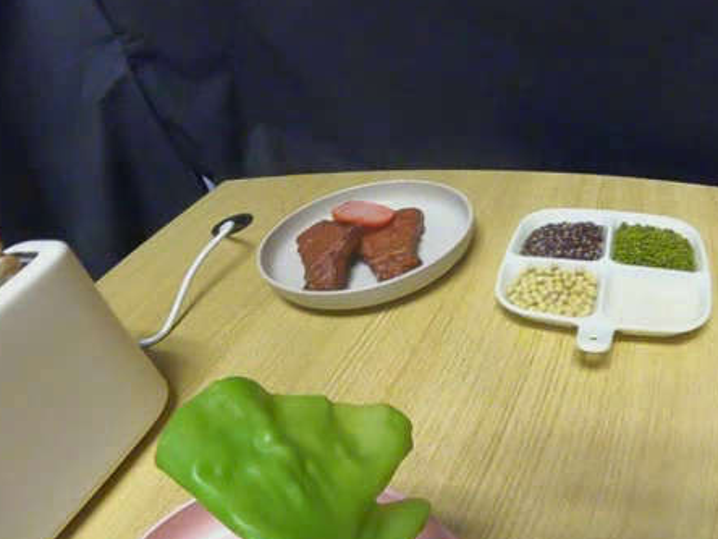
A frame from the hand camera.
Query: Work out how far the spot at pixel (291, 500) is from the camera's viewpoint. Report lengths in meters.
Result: around 0.113 m
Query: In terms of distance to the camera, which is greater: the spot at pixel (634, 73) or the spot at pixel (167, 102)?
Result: the spot at pixel (167, 102)
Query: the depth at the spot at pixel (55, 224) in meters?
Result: around 0.937 m
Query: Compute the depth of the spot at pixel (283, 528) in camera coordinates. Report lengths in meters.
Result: around 0.107 m
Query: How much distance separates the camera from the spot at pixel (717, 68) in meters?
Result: around 0.462 m
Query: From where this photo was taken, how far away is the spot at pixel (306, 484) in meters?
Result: around 0.118 m
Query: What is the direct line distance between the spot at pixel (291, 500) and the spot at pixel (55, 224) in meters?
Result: around 1.026 m
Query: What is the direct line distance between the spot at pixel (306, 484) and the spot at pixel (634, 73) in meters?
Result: around 0.632 m
